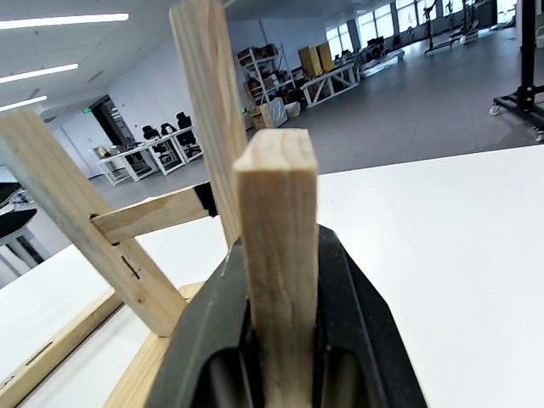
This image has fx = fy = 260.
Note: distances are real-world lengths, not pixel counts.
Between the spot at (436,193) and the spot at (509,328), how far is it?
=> approximately 18.4 centimetres
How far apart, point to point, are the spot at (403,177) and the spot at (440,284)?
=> approximately 20.3 centimetres
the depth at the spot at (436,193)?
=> approximately 31.3 centimetres
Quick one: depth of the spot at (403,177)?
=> approximately 37.2 centimetres
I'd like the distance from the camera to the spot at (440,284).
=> approximately 20.9 centimetres
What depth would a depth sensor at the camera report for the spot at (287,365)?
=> approximately 6.6 centimetres
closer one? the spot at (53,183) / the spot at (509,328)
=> the spot at (509,328)
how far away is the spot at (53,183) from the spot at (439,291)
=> approximately 30.7 centimetres
